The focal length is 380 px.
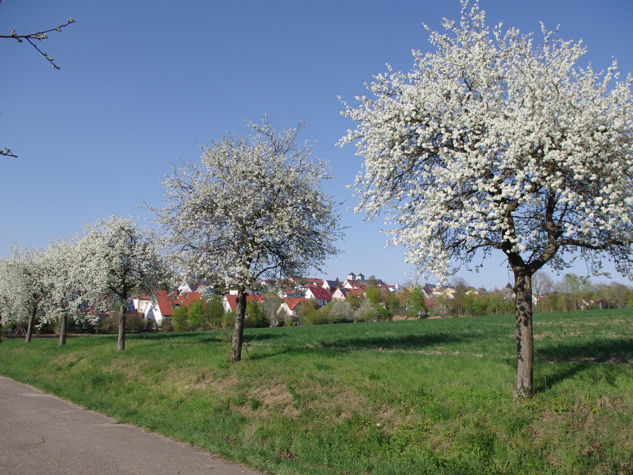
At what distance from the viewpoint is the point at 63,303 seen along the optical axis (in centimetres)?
2946

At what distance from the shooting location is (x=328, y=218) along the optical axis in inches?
648

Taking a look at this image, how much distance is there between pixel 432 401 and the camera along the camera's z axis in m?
8.77

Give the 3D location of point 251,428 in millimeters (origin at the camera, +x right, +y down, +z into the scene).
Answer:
(-1588, 4648, 9371)

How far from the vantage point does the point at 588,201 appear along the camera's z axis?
7.93 metres

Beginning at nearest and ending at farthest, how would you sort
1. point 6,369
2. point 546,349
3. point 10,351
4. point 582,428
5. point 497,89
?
1. point 582,428
2. point 497,89
3. point 546,349
4. point 6,369
5. point 10,351

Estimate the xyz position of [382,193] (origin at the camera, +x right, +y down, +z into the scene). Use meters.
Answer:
(1.85, -1.24, 10.74)

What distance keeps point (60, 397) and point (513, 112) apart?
17252mm

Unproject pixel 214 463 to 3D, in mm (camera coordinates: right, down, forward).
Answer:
(-1937, 4285, 7328)

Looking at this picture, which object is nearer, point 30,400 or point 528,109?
point 528,109

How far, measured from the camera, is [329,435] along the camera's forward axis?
8.45m

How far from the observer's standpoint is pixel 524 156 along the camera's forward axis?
831 centimetres

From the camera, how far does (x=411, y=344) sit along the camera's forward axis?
19974 mm

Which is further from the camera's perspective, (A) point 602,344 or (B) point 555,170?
(A) point 602,344

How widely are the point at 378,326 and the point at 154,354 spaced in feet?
112

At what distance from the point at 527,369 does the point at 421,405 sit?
258 centimetres

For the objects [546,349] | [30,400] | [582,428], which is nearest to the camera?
[582,428]

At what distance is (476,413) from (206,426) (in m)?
6.48

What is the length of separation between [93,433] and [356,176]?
30.2ft

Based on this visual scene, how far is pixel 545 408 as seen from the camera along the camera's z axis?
7.94 m

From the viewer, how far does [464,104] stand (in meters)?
9.54

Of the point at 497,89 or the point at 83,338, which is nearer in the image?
the point at 497,89

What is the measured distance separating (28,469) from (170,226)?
35.1ft
